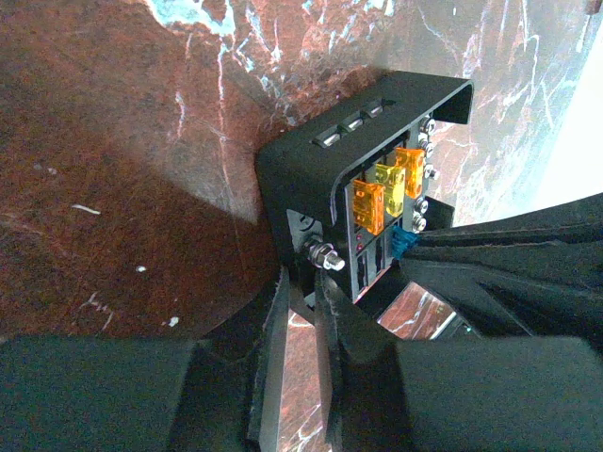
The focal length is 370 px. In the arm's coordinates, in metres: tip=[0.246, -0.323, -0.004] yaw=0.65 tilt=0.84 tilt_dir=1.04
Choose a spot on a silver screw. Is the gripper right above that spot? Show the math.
Silver screw: pixel (323, 256)
Where the gripper would land: (287, 271)
Gap right in the image ≈ 0.001 m
Gap up in the image ≈ 0.017 m
Image right, in the arm's axes = (cos(yaw), sin(yaw)) = (cos(0.65), sin(0.65)) = (0.796, 0.605)
Image up, in the arm's axes = (-sin(yaw), cos(yaw)) = (-0.605, 0.796)
Move = gap right × image right + gap up × image up = 0.001 × (0.796, 0.605) + 0.017 × (-0.605, 0.796) = (-0.009, 0.014) m
Target = tip + move = (0.246, -0.323) + (-0.009, 0.014) = (0.237, -0.309) m
Distance to move = √((-0.009)² + 0.014²) = 0.017 m
Lined up (within 0.02 m)? 0.017 < 0.02, so yes
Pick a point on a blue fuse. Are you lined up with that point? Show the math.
Blue fuse: pixel (405, 240)
Where the gripper would land: (287, 271)
Gap right in the image ≈ 0.042 m
Gap up in the image ≈ 0.009 m
Image right, in the arm's axes = (cos(yaw), sin(yaw)) = (cos(0.65), sin(0.65)) = (0.796, 0.605)
Image up, in the arm's axes = (-sin(yaw), cos(yaw)) = (-0.605, 0.796)
Move = gap right × image right + gap up × image up = 0.042 × (0.796, 0.605) + 0.009 × (-0.605, 0.796) = (0.028, 0.033) m
Target = tip + move = (0.246, -0.323) + (0.028, 0.033) = (0.274, -0.290) m
Distance to move = √(0.028² + 0.033²) = 0.043 m
Lined up (within 0.02 m)? 0.043 ≥ 0.02, so no
